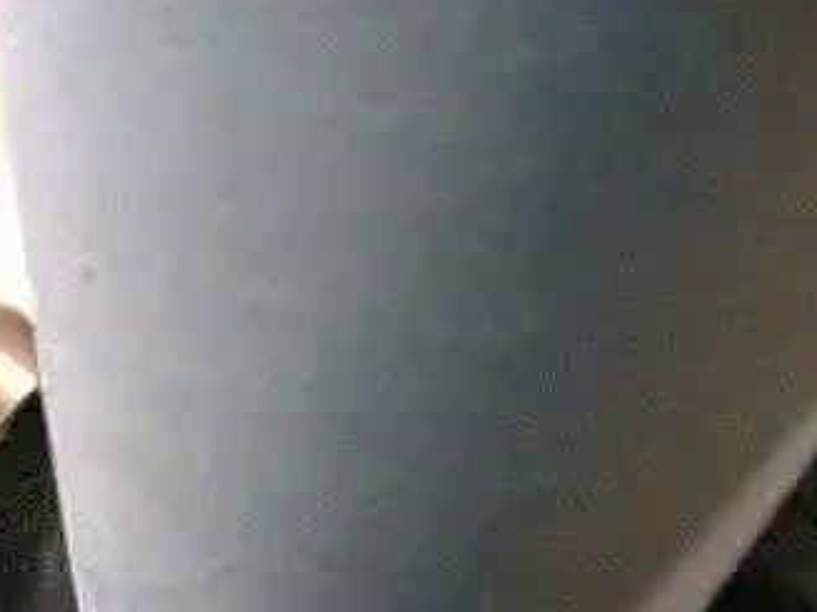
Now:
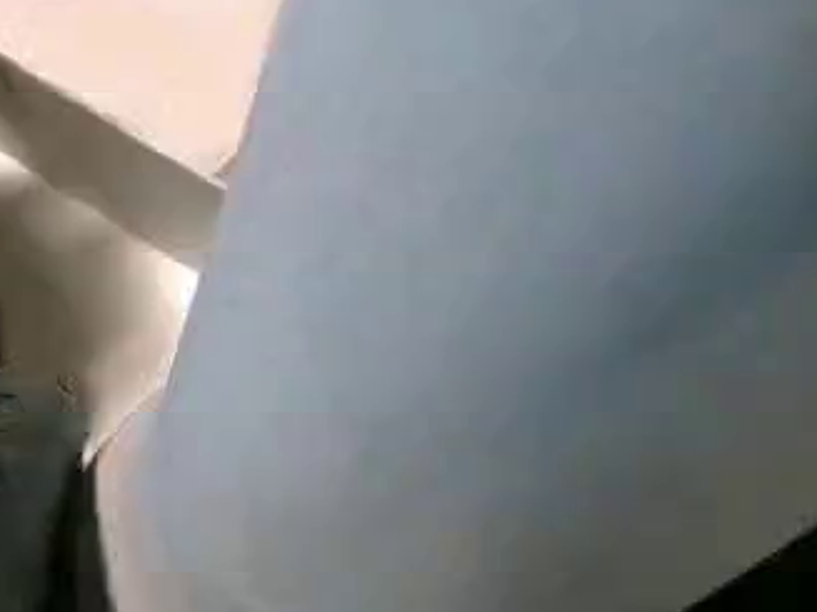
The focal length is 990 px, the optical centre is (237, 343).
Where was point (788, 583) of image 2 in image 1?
on the gripper
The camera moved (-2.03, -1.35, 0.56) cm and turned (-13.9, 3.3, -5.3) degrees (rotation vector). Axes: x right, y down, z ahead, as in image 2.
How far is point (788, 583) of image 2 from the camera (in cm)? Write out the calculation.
Match in image 1: it moves with the camera, so can't triangulate
Estimated depth: about 7.1 cm
